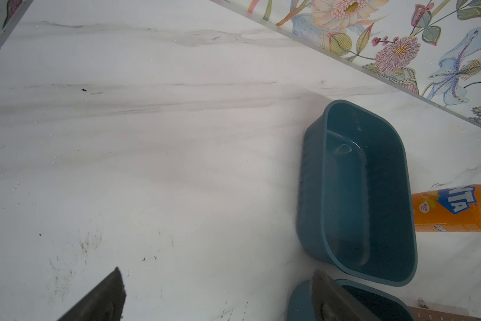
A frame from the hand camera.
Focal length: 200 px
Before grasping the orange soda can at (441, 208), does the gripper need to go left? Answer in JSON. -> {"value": false}
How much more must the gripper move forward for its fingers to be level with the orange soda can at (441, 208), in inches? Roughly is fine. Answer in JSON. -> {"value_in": 8}
